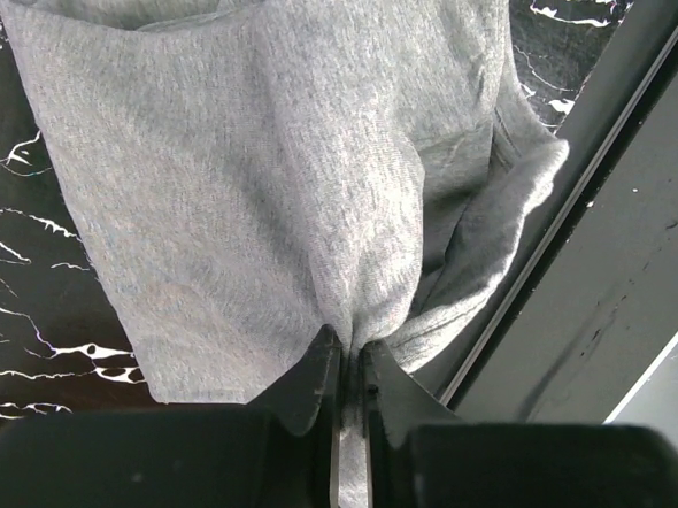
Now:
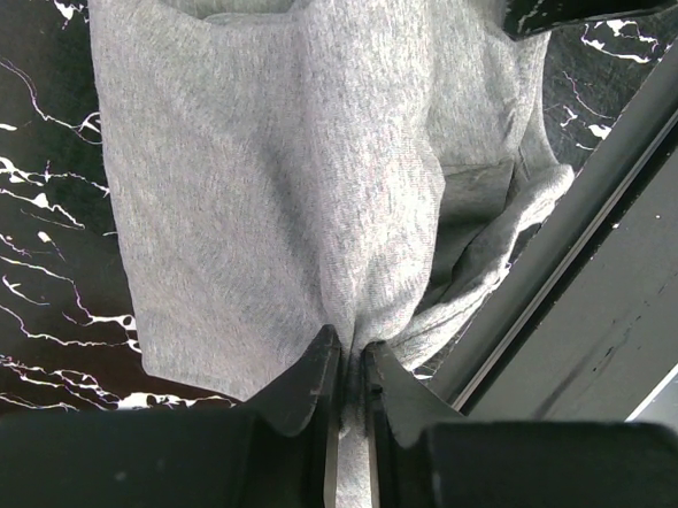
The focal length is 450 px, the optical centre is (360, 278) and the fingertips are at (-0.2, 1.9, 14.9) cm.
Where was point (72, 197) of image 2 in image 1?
[12, 232]
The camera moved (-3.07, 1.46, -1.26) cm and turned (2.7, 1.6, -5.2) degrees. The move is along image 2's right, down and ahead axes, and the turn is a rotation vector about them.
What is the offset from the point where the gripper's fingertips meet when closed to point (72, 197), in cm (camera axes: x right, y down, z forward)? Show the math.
Same point in image 1: (12, 232)
Lens distortion: small
With the camera's turn undone = (12, 232) rotated by (-2.7, -1.6, 5.2) degrees = (-2, 220)
Disparity in x = -2 - 72 = -74 px
Pixels from centre = -2 - 360 = -362 px
Depth = (focal length * move right - pixels from centre * move ahead) / disparity = (450 * (-3.07) - (-362) * (-1.26)) / (-74) = (-1381.5 - 456.12) / (-74) = -1837.62 / (-74) = 24.8 cm
Right of the camera ~ -16.0 cm
Down from the camera ~ -4.6 cm
From the fingertips = (right, down, depth) - fingertips = (-16.0, -4.6, 24.8) - (-0.2, 1.9, 14.9) = (-15.8, -6.5, 9.9) cm
Between the fingers? no
